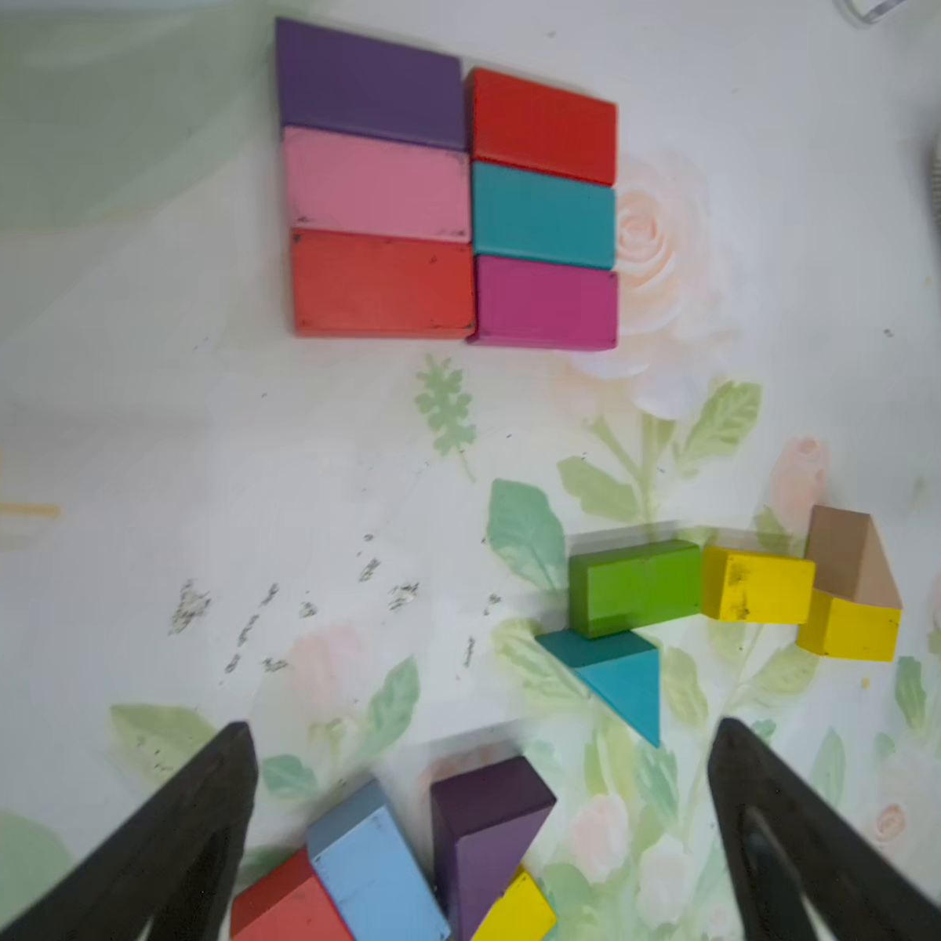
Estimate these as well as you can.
The distance from the gripper fingertips to the magenta block at (544, 305) is what? A rough figure will do.
Answer:
About 6 inches.
how far is the long red block at (372, 285) in front of gripper along the direction its pointing
A rough figure will do.
Answer:
5 inches in the pointing direction.
Along the gripper's forward direction, how far do the fingertips have left to the light blue rectangle at (544, 217)? A rough figure will do.
Answer:
Around 6 inches to go.
How far forward must the end effector still travel before its fingertips draw level with the red rectangle at (539, 128)? A rough figure will do.
Answer:
Approx. 6 inches.
